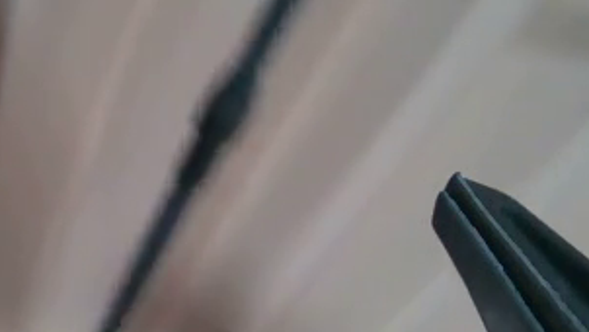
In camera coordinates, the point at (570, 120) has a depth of 615 millimeters.
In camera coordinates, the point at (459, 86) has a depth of 583 millimeters.
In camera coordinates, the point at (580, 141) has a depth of 633 millimeters.
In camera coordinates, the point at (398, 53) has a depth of 556 millimeters.
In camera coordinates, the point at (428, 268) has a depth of 740 millimeters.
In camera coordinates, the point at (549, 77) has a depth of 583 millimeters.
